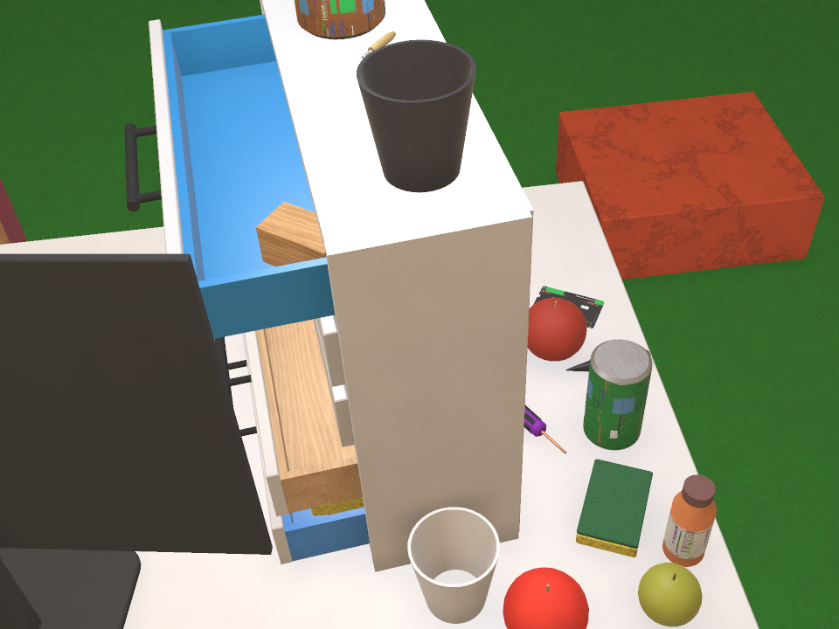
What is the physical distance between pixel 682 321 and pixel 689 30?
1.448 m

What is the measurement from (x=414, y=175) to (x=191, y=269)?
7.75 inches

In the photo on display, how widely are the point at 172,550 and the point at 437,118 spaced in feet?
1.508

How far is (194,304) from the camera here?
25.71 inches

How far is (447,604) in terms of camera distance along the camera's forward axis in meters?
0.934

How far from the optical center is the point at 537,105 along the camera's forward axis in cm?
308.5

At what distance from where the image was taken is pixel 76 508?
2.742ft

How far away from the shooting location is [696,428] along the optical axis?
7.021 ft

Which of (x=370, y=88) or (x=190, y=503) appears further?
(x=190, y=503)

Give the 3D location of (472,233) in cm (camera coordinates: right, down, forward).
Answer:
(4.0, -6.0, 72.8)

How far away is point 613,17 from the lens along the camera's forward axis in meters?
3.466

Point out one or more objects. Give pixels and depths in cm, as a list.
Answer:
- plug (380, 43): 91.3 cm
- sponge (614, 508): 103.1 cm

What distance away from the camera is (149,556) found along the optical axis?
3.425 ft

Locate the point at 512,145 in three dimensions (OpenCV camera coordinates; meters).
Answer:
(0.281, -0.510, 2.935)

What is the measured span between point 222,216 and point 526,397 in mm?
467

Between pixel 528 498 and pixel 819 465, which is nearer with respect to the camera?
pixel 528 498

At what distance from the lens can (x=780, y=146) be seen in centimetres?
251.9

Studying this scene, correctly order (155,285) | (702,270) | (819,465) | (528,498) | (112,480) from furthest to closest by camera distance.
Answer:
(702,270), (819,465), (528,498), (112,480), (155,285)
